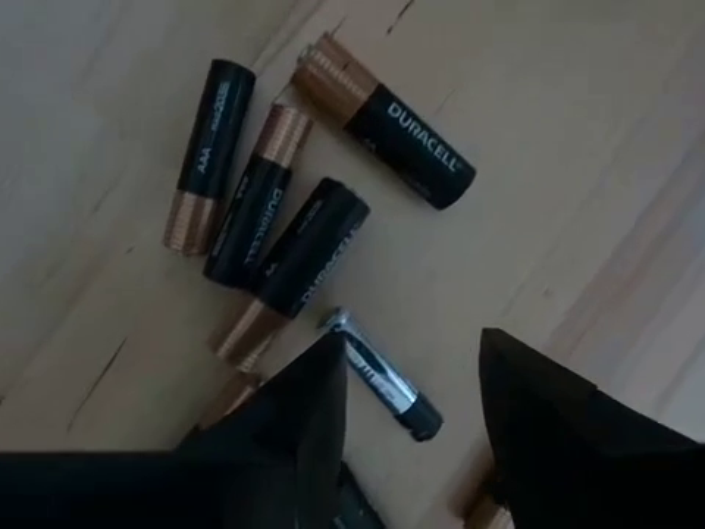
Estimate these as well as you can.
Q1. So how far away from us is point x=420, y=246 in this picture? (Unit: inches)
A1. Around 5.0 inches.

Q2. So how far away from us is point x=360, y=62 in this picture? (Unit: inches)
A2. Around 4.6 inches.

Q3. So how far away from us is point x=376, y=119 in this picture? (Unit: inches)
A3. Around 4.2 inches.

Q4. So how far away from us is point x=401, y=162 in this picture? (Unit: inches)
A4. Around 4.4 inches.

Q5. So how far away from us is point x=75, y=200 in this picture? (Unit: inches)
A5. Around 4.2 inches.

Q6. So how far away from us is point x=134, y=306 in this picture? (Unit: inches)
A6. Around 4.4 inches.

